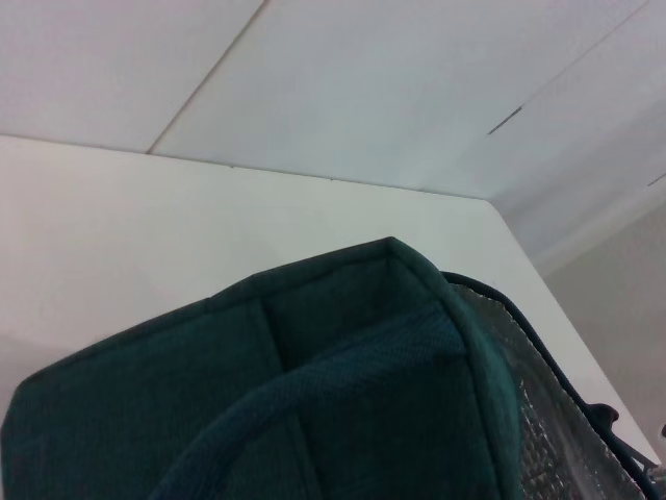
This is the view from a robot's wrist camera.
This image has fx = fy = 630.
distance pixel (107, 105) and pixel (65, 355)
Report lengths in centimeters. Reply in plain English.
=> Close to 15.6 centimetres.
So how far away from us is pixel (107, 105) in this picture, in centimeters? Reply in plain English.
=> 39.1 centimetres.
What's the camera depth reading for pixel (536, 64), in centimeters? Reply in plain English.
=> 58.7 centimetres or so.
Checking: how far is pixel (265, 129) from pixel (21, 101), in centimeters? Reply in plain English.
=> 18.1 centimetres
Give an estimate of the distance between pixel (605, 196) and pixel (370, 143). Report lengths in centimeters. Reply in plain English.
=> They're about 73.9 centimetres apart.
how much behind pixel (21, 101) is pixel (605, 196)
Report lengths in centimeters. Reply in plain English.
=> The gap is 80.1 centimetres.
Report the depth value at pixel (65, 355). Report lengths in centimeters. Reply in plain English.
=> I'd estimate 32.8 centimetres.
